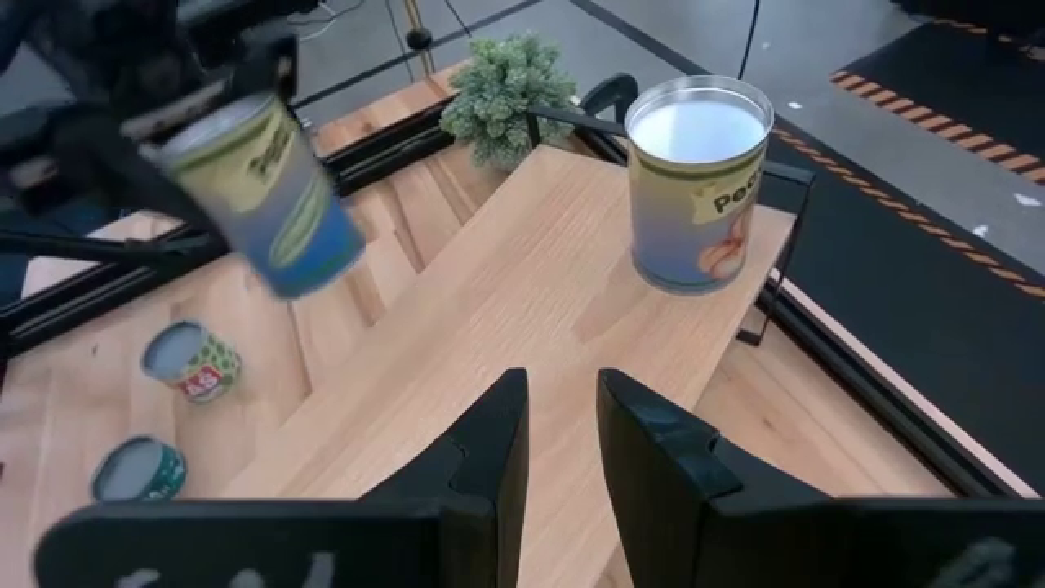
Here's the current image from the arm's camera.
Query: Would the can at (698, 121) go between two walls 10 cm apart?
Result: yes
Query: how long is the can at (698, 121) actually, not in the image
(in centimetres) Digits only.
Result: 11.5
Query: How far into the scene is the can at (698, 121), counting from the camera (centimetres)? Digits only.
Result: 25.2
